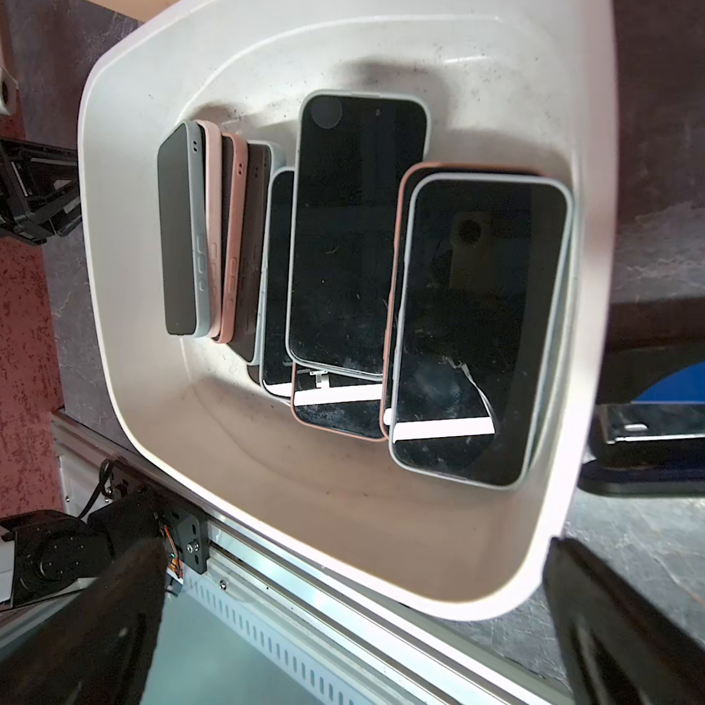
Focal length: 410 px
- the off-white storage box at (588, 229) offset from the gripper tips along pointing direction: 68mm
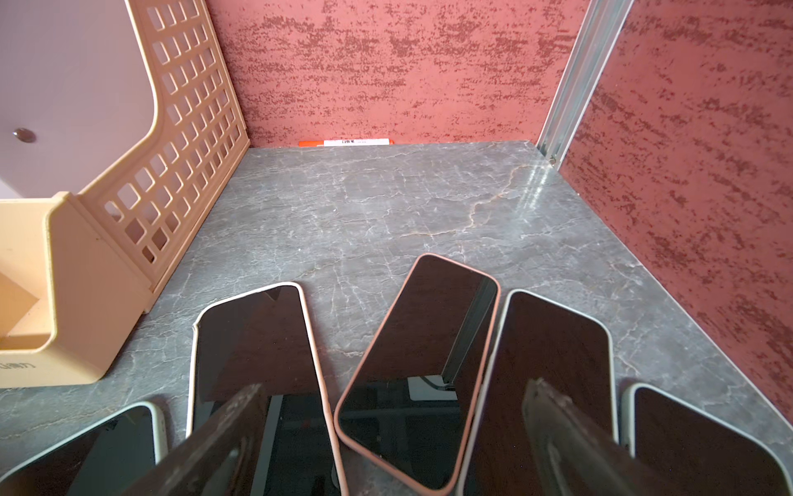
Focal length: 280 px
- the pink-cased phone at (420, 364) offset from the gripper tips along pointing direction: 68mm
